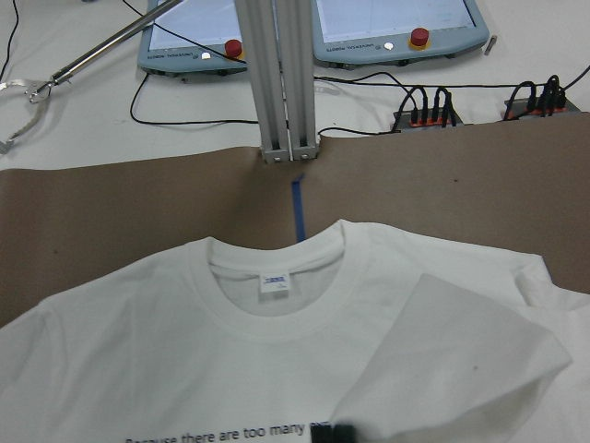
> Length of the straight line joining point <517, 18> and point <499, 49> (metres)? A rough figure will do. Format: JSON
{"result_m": 0.09}
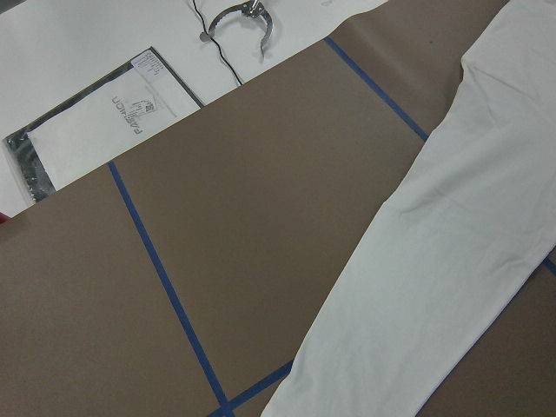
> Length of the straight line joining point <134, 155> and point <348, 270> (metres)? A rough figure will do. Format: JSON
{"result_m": 0.37}
